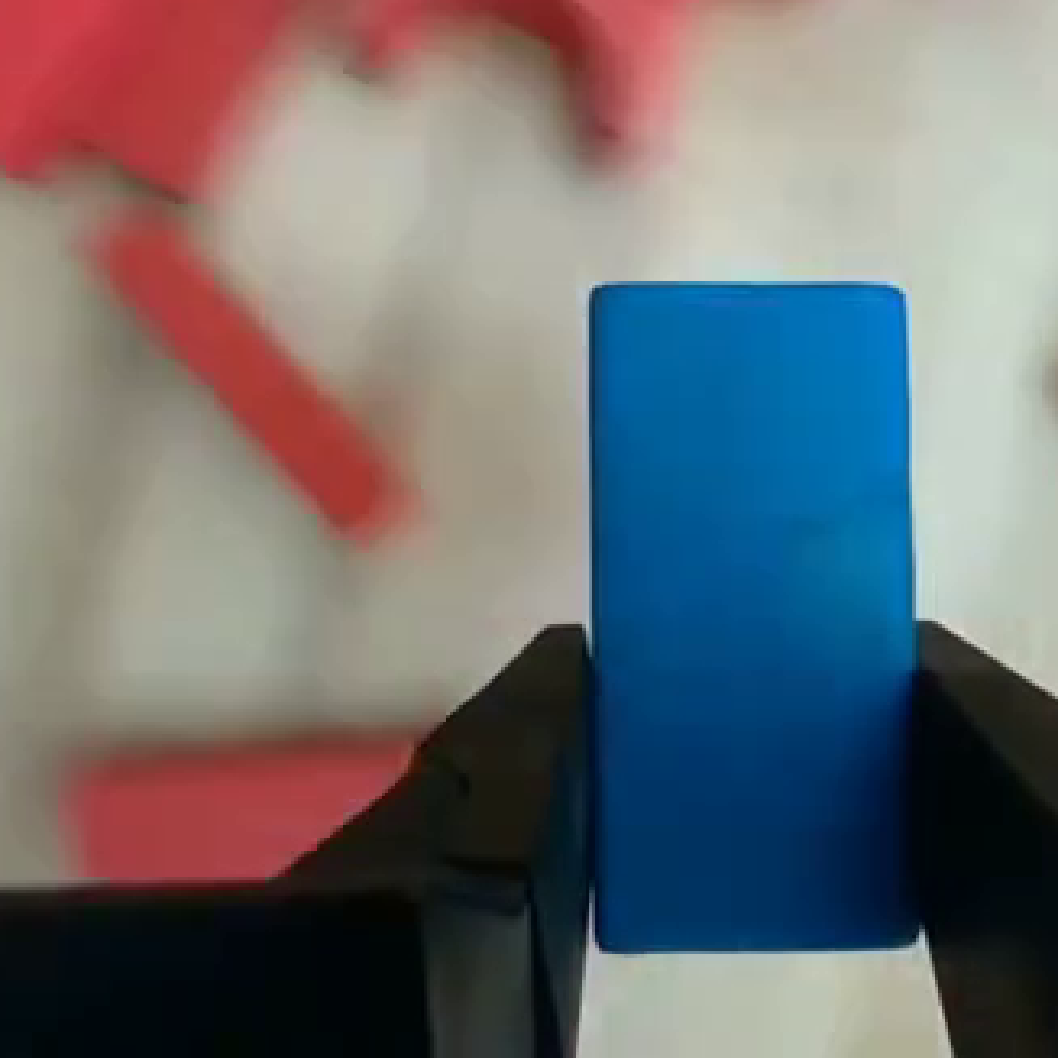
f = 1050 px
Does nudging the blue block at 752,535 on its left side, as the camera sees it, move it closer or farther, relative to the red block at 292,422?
farther
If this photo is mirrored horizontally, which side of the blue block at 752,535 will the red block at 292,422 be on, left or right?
right
